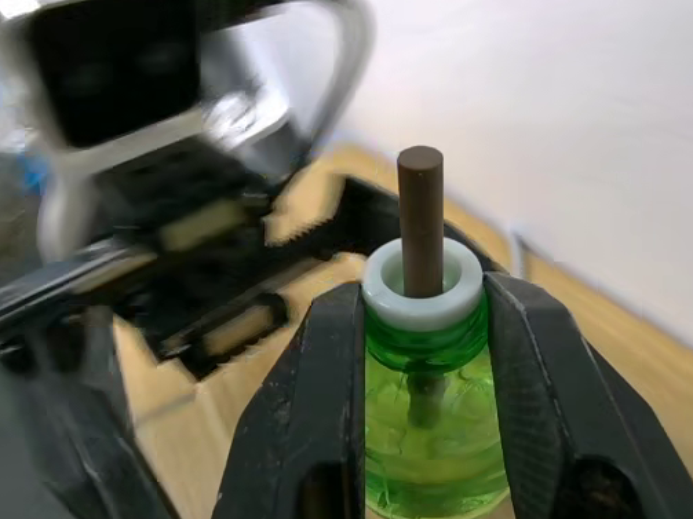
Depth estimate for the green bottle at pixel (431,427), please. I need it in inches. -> 3.9 inches
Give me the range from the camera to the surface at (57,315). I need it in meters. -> 0.135 meters
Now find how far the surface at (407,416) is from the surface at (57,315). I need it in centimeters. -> 9.1 centimeters
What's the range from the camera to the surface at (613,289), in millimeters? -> 424 millimeters
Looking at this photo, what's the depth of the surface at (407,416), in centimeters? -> 9.8 centimeters
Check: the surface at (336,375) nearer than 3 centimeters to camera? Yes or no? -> no
